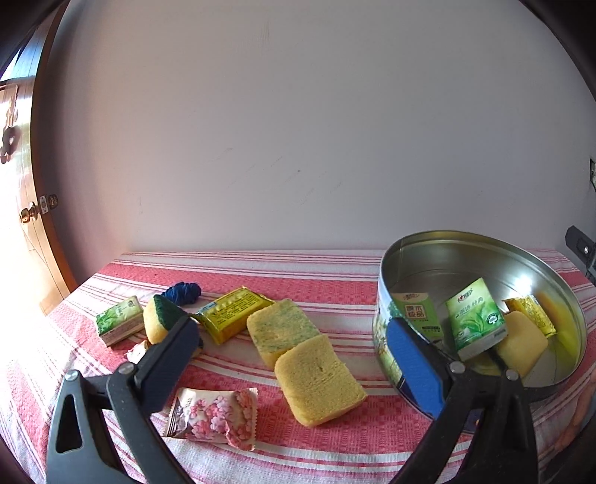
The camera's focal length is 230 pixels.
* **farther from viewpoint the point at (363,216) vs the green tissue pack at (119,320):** The point at (363,216).
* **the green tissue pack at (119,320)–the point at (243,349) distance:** 15.3 centimeters.
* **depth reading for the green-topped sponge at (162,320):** 16.6 centimeters.
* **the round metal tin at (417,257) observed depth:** 26.4 centimeters.
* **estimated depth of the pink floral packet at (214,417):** 11.9 centimeters.
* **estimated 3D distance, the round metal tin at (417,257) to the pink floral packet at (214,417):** 27.9 centimeters.
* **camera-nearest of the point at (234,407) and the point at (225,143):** The point at (234,407).
